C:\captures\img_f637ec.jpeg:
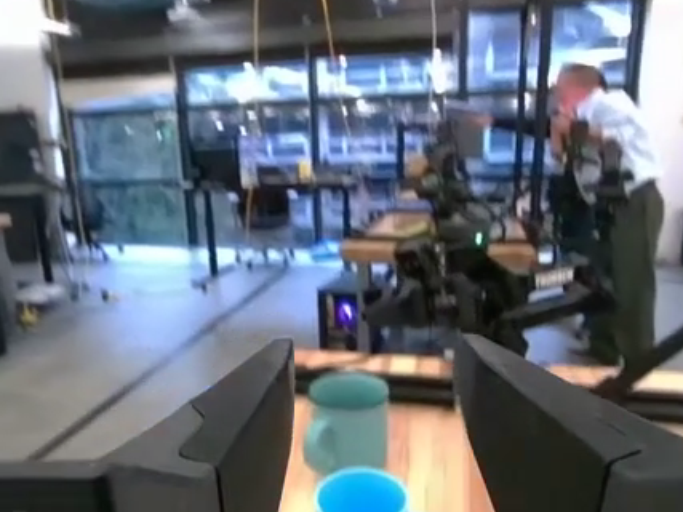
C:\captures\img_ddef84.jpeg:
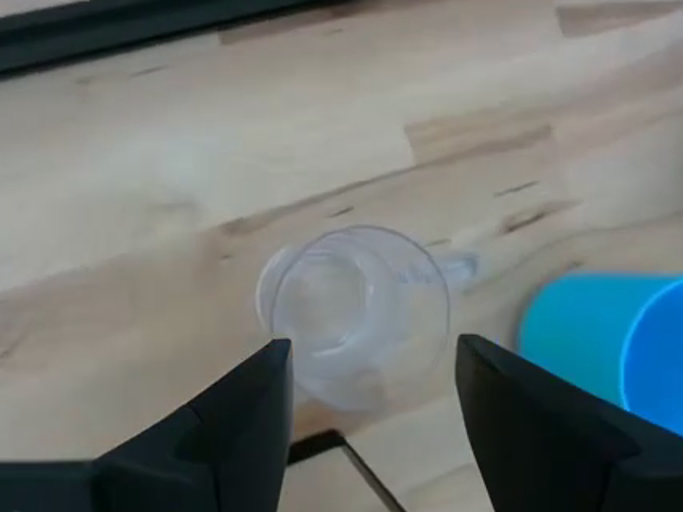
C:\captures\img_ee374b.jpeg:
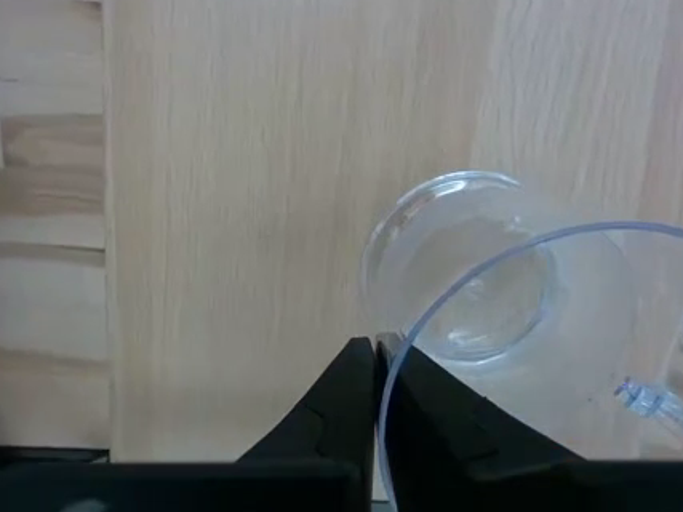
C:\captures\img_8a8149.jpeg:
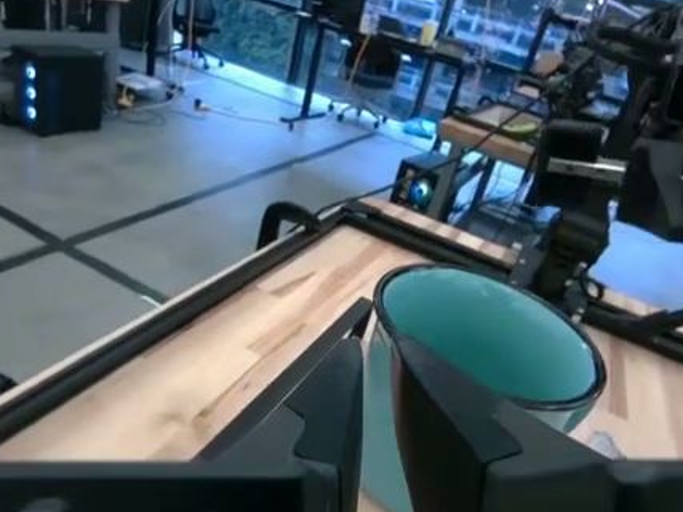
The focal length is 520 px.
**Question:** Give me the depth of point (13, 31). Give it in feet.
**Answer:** 10.1 ft.

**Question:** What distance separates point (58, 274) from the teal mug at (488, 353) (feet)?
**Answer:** 6.9 ft.

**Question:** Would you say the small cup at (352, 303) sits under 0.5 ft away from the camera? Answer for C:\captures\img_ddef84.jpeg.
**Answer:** No.

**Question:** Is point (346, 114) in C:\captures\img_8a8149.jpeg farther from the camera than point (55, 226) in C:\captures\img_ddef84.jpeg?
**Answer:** Yes.

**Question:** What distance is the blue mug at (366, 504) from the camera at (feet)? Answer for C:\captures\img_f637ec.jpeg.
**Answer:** 1.6 ft.

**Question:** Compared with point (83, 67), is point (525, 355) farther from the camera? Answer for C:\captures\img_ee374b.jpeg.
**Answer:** No.

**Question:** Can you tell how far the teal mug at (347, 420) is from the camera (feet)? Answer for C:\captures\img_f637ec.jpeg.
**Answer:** 2.0 ft.

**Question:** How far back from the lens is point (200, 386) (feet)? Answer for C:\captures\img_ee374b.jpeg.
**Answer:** 0.6 ft.

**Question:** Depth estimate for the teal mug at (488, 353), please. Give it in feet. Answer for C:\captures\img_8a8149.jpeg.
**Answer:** 0.9 ft.

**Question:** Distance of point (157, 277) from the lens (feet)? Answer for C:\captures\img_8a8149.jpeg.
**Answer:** 7.1 ft.

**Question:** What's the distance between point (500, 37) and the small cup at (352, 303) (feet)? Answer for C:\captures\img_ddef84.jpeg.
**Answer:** 0.6 ft.

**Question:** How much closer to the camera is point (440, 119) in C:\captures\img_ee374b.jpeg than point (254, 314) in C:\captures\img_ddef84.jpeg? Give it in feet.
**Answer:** 0.4 ft.

